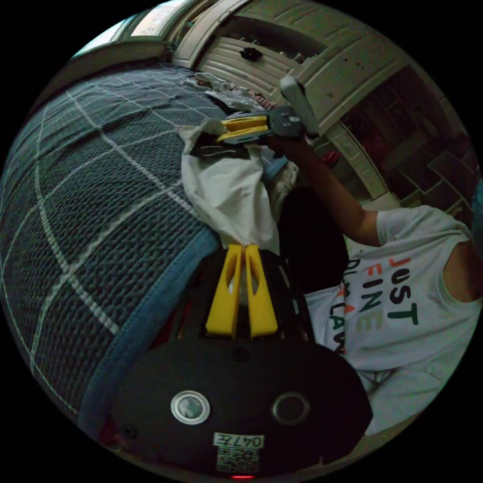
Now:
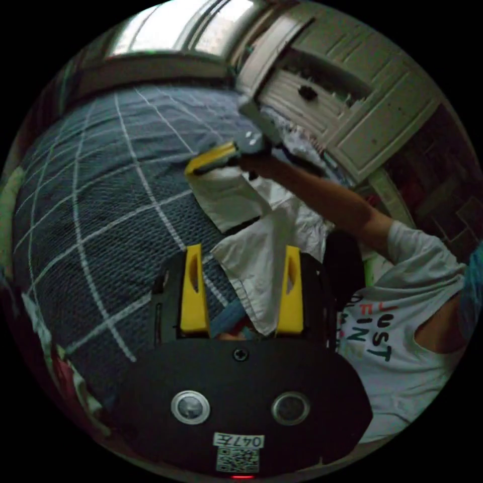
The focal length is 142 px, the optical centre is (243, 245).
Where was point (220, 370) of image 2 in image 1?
on the gripper
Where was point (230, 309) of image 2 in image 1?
[120, 334]
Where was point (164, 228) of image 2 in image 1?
[42, 228]
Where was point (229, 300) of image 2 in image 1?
[116, 319]
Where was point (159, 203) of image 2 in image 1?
[44, 198]
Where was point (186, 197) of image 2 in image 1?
[71, 179]
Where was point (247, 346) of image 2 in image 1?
on the gripper
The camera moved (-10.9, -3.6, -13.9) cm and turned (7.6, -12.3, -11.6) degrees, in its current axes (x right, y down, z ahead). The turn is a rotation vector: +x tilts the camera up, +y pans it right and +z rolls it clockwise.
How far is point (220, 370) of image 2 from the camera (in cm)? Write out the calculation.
Same point in image 1: it moves with the camera, so can't triangulate
Depth ≈ 4.1 cm
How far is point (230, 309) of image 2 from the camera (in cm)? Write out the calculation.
Same point in image 1: (120, 334)
Lens distortion: too large to triangulate
Depth ≈ 26.1 cm
